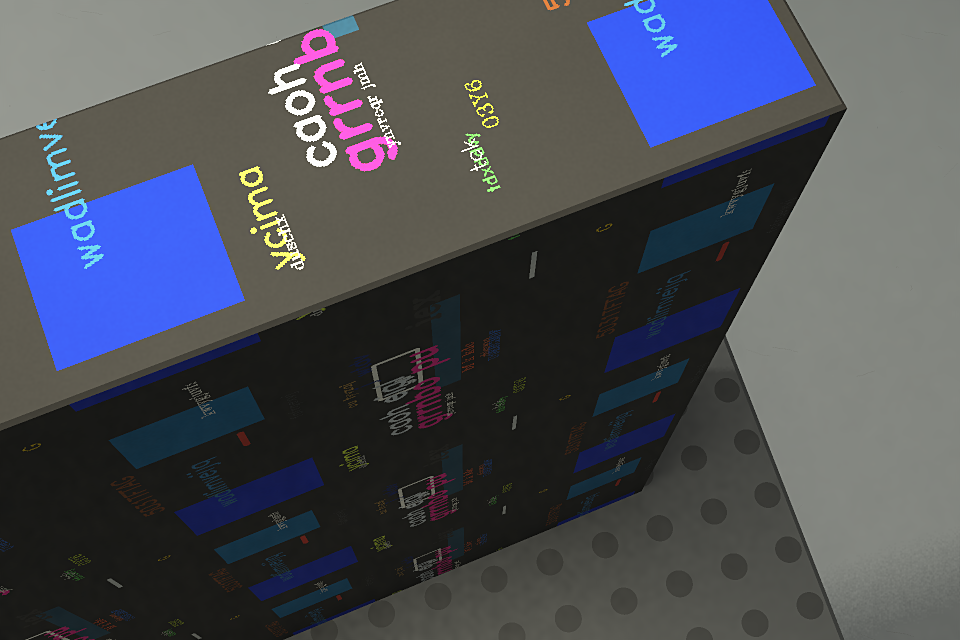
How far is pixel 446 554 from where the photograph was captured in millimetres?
463

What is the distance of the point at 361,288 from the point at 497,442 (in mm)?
136

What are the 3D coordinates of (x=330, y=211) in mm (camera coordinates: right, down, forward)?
(-25, -18, 223)

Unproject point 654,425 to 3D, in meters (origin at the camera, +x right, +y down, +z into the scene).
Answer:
(0.052, 0.032, 0.407)

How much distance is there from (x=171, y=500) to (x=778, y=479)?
29.0cm

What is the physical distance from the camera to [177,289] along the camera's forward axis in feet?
0.716

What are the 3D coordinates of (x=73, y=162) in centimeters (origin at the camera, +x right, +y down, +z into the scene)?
(-6.8, -2.6, 22.6)

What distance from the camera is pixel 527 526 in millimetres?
477

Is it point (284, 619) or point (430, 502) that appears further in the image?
point (284, 619)

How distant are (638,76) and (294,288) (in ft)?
0.226

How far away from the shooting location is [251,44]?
4.575 feet

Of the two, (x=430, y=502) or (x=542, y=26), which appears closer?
(x=542, y=26)

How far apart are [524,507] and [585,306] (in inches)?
7.13

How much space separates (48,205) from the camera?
22.3 cm

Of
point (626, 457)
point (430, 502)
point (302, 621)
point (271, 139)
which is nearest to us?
point (271, 139)

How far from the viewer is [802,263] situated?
1316 mm

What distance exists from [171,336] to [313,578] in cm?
20.9

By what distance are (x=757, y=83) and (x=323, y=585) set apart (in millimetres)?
249

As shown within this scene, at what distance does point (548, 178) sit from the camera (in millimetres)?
225

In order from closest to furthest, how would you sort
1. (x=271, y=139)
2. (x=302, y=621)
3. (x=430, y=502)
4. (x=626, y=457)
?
(x=271, y=139)
(x=430, y=502)
(x=626, y=457)
(x=302, y=621)

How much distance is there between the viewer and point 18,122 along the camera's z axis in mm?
1362

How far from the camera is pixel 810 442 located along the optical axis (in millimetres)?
1255

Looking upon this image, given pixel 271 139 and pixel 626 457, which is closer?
pixel 271 139
